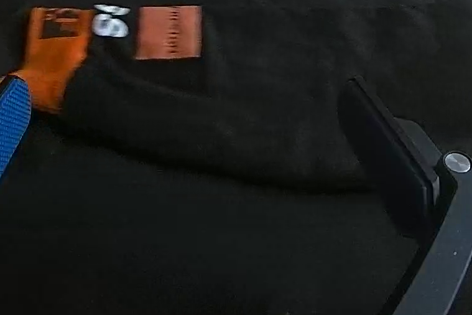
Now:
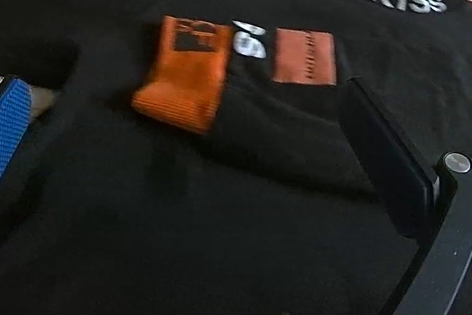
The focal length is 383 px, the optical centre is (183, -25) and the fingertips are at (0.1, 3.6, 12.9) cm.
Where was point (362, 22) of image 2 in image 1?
out of view
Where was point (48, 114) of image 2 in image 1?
out of view
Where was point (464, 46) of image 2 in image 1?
[358, 2]
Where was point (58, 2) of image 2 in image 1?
out of view
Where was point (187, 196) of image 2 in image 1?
[43, 175]
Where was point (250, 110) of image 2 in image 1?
[102, 88]
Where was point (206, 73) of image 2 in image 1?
[66, 57]
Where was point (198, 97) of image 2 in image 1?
[53, 79]
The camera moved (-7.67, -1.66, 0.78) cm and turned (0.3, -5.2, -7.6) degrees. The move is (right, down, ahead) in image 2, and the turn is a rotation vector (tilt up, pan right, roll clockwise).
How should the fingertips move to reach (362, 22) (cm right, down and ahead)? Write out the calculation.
Match in image 1: out of view, so can't triangulate
Estimated depth ≈ 27.7 cm
Right of the camera ≈ 14.1 cm
Down from the camera ≈ 3.7 cm
Offset = (right, down, depth) − fingertips = (14.1, 3.7, 27.7) − (0.1, 3.6, 12.9) = (14.0, 0.1, 14.8) cm
Between the fingers? no
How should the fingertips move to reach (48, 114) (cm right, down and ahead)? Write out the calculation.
Match in image 1: out of view, so can't triangulate
Estimated depth ≈ 20.2 cm
Right of the camera ≈ -7.9 cm
Down from the camera ≈ 8.1 cm
Offset = (right, down, depth) − fingertips = (-7.9, 8.1, 20.2) − (0.1, 3.6, 12.9) = (-8.0, 4.5, 7.3) cm
Between the fingers? no
